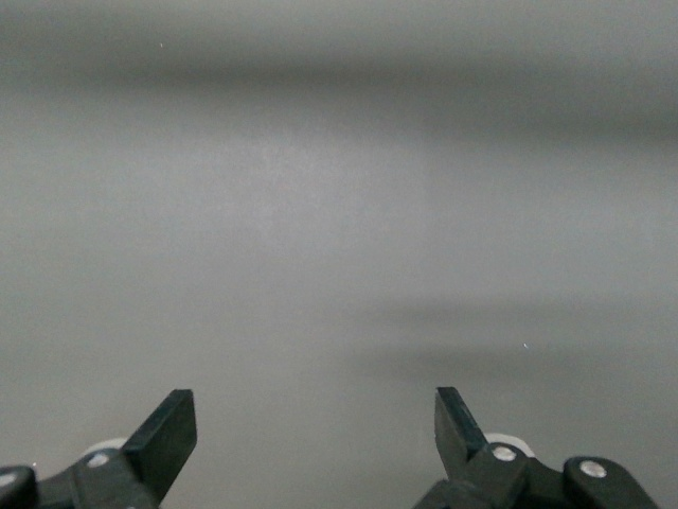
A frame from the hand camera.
### Now find how far point (31, 244) is from point (362, 437). Measure in m. Roughly is fine.
approximately 0.54 meters

### Does point (524, 211) lie beyond 0.3 meters of the camera?
yes

### How far does the camera sit from point (33, 453) in m? Roughly is fine.
approximately 0.60 meters

### Tell me the distance between the camera and point (31, 244). Measure in m. Roughly is fine.
approximately 0.57 meters

### What depth would a depth sensor at the camera report for point (556, 323) in m? Roughly is fine.
approximately 0.54 meters

### How far off is point (362, 437) from whoever took this picture in m? Roughly is fine.
approximately 0.57 meters

